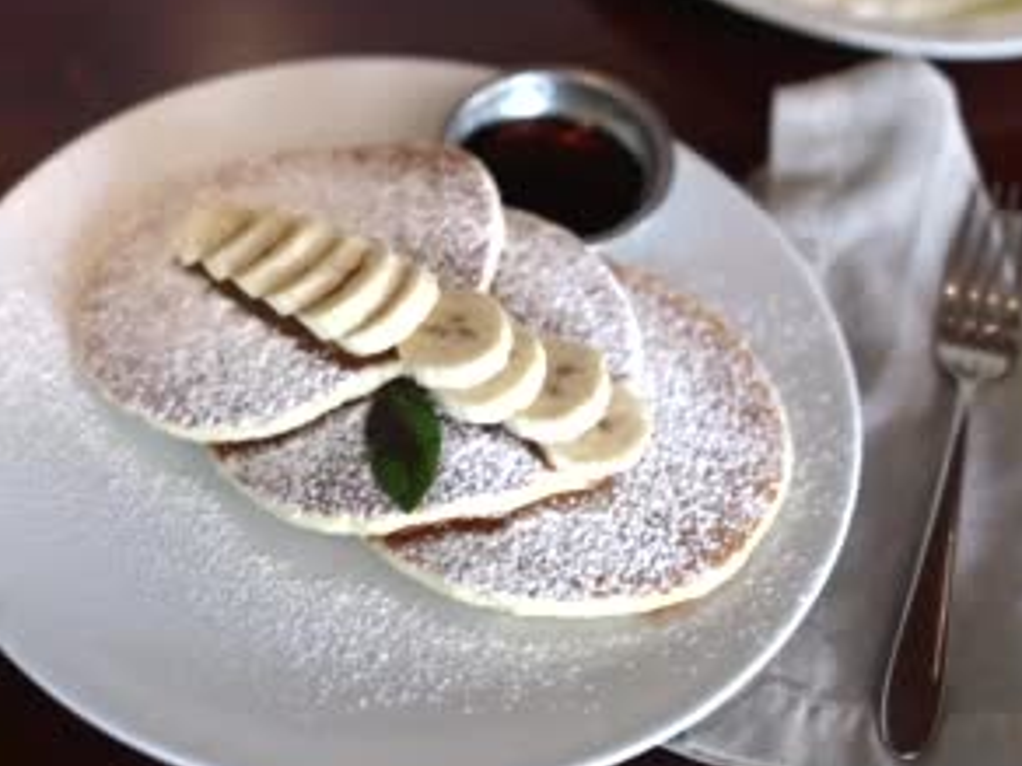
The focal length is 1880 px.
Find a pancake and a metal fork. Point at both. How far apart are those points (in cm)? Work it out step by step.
Pancake: at (243, 341), depth ≈ 56.9 cm
Metal fork: at (971, 369), depth ≈ 61.7 cm
Offset in the image plane ≈ 23.4 cm
Depth offset = 61.7 − 56.9 = 4.8 cm
Distance = √(offset in the image plane² + depth offset²) = √(23.4² + 4.8²) = 23.9 cm
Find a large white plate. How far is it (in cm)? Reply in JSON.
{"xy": [278, 592], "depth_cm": 53.9}
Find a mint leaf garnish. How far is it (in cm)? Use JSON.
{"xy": [404, 442], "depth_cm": 53.8}
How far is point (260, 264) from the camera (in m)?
0.584
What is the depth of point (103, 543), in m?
0.542
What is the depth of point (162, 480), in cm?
56.3
